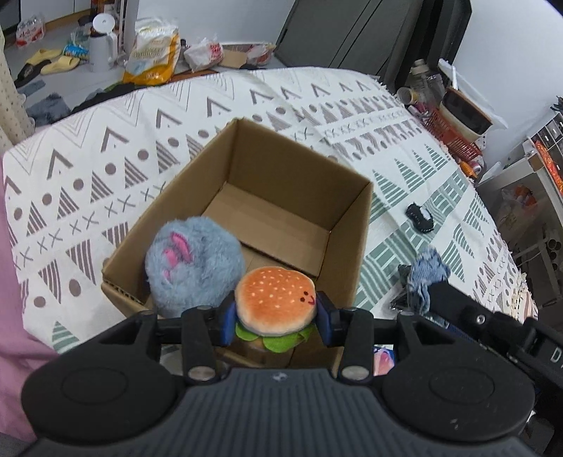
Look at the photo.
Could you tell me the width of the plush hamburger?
3.9 cm
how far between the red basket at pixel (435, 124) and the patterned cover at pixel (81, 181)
77.6 cm
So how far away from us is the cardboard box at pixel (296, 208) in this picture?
29.9 cm
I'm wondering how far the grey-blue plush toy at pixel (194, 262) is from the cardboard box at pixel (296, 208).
15.0 cm
